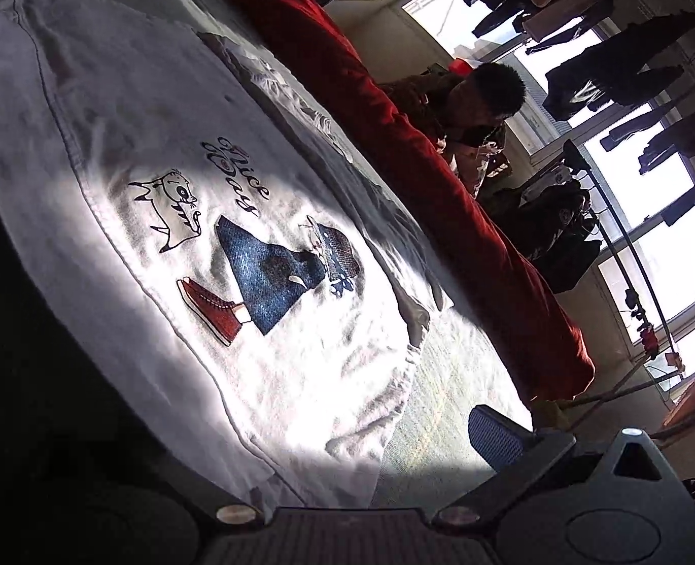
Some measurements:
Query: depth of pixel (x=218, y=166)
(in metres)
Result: 0.236 metres
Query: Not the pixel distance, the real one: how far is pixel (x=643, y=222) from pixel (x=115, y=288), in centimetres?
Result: 282.4 centimetres
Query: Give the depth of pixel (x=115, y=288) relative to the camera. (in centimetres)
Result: 13.1 centimetres
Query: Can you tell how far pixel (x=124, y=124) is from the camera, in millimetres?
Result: 180 millimetres
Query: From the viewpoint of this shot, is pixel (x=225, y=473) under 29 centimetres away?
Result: yes
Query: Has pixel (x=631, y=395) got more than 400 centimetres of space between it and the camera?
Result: no
